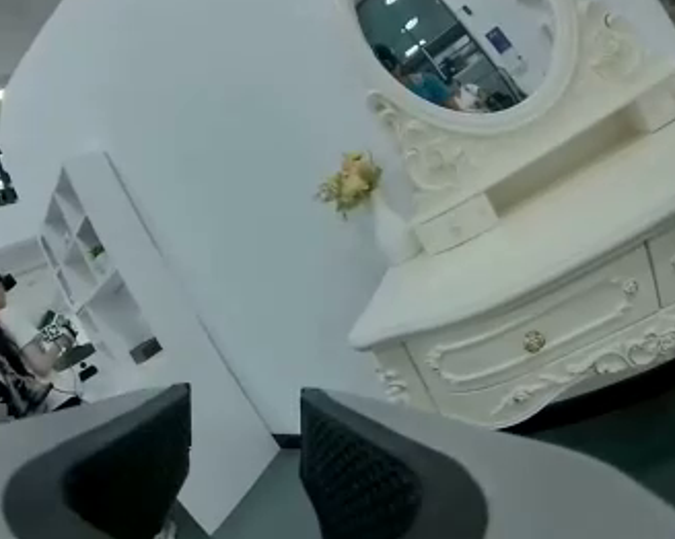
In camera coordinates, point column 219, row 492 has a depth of 127.7 centimeters.
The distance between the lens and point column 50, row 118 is 126.0 centimeters.
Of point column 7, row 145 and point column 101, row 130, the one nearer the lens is point column 101, row 130.
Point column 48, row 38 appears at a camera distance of 101.9 centimeters.
